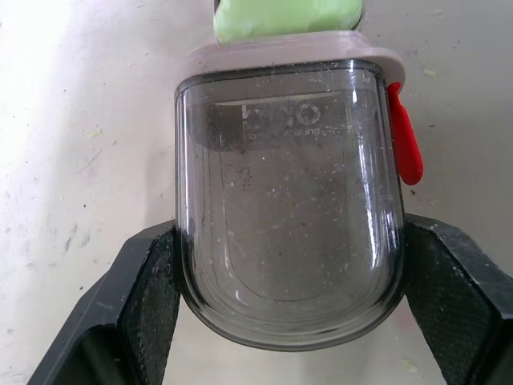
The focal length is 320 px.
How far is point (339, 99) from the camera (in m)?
0.087
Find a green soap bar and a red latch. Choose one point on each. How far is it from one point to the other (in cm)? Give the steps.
Green soap bar: at (239, 19), depth ≈ 9.6 cm
Red latch: at (409, 156), depth ≈ 9.2 cm
Difference across the image ≈ 6.6 cm
Depth difference = 9.6 − 9.2 = 0.4 cm
Distance = √(difference across the image² + depth difference²) = √(6.6² + 0.4²) = 6.6 cm
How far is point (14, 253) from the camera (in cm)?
15.7
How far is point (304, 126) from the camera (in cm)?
8.8
